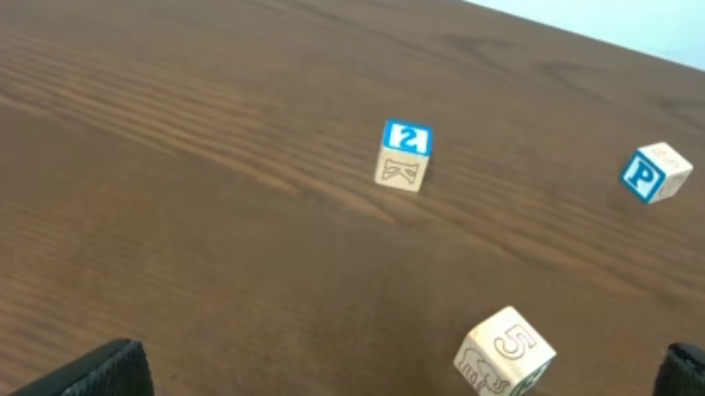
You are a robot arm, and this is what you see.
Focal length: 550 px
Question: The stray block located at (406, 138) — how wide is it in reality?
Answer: 1.1 in

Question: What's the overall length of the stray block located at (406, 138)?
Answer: 1.6 in

